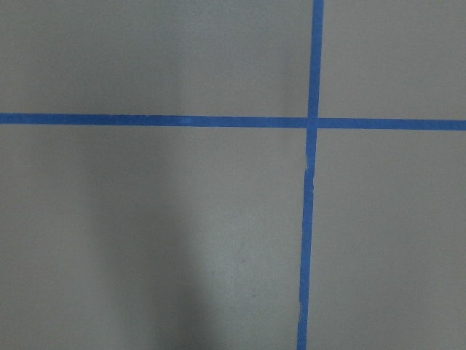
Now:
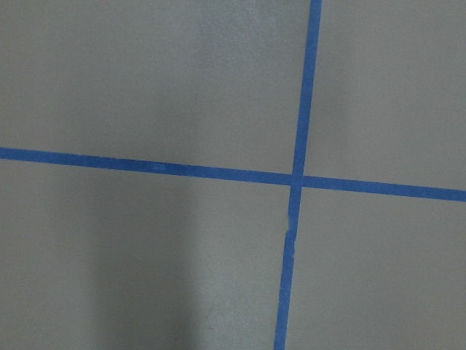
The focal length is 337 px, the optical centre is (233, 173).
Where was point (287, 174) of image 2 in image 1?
[303, 118]
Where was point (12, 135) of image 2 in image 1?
[49, 100]
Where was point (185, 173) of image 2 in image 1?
[210, 123]
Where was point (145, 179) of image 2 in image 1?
[175, 132]
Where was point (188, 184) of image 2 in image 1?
[214, 134]
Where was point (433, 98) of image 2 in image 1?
[433, 37]
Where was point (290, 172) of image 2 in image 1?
[306, 115]
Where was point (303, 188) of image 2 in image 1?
[318, 129]
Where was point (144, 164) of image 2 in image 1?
[173, 118]
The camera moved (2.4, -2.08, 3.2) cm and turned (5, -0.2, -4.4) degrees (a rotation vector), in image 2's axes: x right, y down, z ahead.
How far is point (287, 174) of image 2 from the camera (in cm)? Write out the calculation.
Same point in image 1: (303, 118)
Lens distortion: small
With the camera's turn undone = (303, 118) rotated by (-5, 0.2, 4.4) degrees = (306, 153)
Parallax in y = 153 − 174 = -21 px
Pixels from centre = 153 − 173 = -20 px
Depth = (focal length × move down − pixels from centre × move ahead) ÷ parallax = (337 × (-2.08) − (-20) × 3.2) ÷ (-21) = (-700.96 − (-64)) ÷ (-21) = -636.96 ÷ (-21) = 30.3 cm
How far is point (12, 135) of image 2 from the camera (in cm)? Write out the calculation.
Same point in image 1: (49, 100)
Lens distortion: small
With the camera's turn undone = (49, 100) rotated by (-5, 0.2, 4.4) degrees = (58, 117)
Parallax in x = 58 − 12 = 46 px
Pixels from centre = 58 − 233 = -175 px
Depth = (focal length × move right − pixels from centre × move ahead) ÷ parallax = (337 × 2.4 − (-175) × 3.2) ÷ 46 = (808.8 − (-560)) ÷ 46 = 1368.8 ÷ 46 = 29.8 cm
